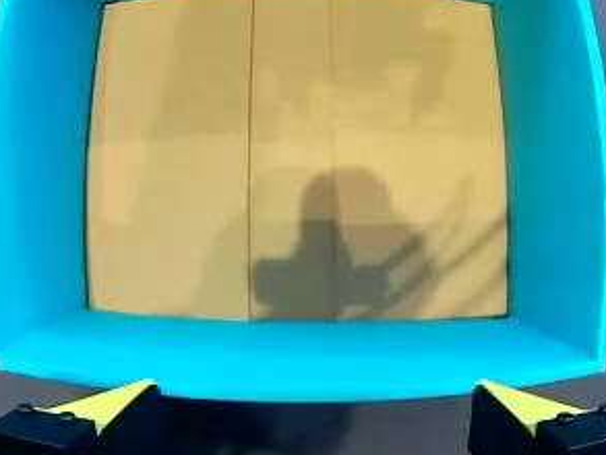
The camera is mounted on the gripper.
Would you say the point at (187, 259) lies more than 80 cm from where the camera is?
no
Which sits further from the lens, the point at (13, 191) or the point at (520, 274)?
the point at (520, 274)
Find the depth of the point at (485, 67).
around 33.4 cm
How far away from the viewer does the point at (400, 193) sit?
around 33.7 cm
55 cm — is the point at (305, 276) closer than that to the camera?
yes
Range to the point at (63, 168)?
around 30.9 cm
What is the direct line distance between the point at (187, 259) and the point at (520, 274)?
around 26.7 cm
